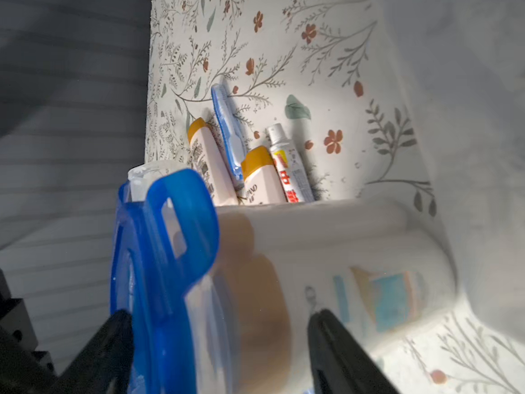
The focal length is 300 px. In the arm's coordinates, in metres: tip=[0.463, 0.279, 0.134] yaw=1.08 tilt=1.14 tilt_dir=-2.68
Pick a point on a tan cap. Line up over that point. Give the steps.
Tan cap: at (260, 160)
Spot straight below the gripper: (227, 327)
Offset right in the image ≈ -0.121 m (measured parallel to the ground, though from here the point appears right of the landing spot)
Offset up in the image ≈ 0.061 m
Image right, in the arm's axes = (cos(yaw), sin(yaw)) = (cos(1.08), sin(1.08)) = (0.471, 0.882)
Image up, in the arm's axes = (-sin(yaw), cos(yaw)) = (-0.882, 0.471)
Move = offset right × image right + offset up × image up = -0.121 × (0.471, 0.882) + 0.061 × (-0.882, 0.471) = (-0.111, -0.078) m
Goal = tip + move = (0.463, 0.279) + (-0.111, -0.078) = (0.352, 0.201) m
Distance to move = √((-0.111)² + (-0.078)²) = 0.136 m
Lined up before moving (within 0.02 m)? 0.136 ≥ 0.02, so no
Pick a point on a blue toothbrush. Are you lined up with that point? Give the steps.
Blue toothbrush: at (228, 127)
Spot straight below the gripper: (227, 327)
Offset right in the image ≈ -0.187 m
Offset up in the image ≈ 0.097 m
Image right, in the arm's axes = (cos(yaw), sin(yaw)) = (cos(1.08), sin(1.08)) = (0.471, 0.882)
Image up, in the arm's axes = (-sin(yaw), cos(yaw)) = (-0.882, 0.471)
Move = offset right × image right + offset up × image up = -0.187 × (0.471, 0.882) + 0.097 × (-0.882, 0.471) = (-0.174, -0.119) m
Goal = tip + move = (0.463, 0.279) + (-0.174, -0.119) = (0.289, 0.160) m
Distance to move = √((-0.174)² + (-0.119)²) = 0.211 m
Lined up (within 0.02 m)? 0.211 ≥ 0.02, so no
